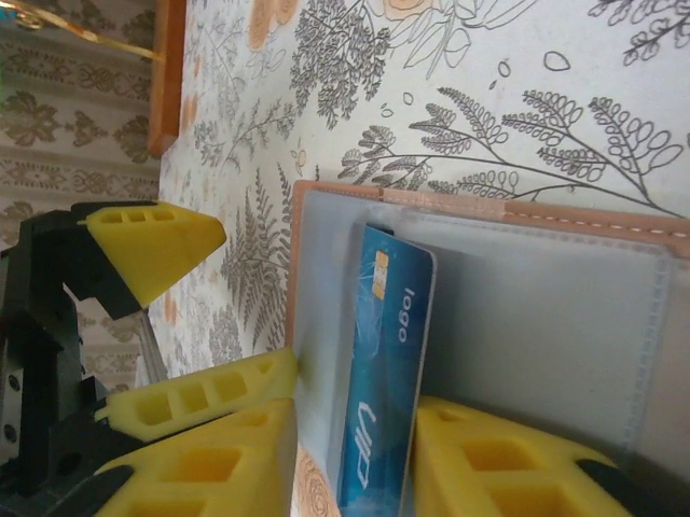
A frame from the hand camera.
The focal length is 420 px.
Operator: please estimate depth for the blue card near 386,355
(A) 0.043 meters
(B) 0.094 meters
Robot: B
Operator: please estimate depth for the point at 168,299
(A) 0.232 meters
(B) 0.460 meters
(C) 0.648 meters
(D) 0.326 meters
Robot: B
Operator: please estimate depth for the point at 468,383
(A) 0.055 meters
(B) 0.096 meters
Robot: B
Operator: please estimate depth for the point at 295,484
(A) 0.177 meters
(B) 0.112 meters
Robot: A
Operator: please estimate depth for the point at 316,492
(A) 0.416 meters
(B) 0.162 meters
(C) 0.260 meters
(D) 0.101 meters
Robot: B
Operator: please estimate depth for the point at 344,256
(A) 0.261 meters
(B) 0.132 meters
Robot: B
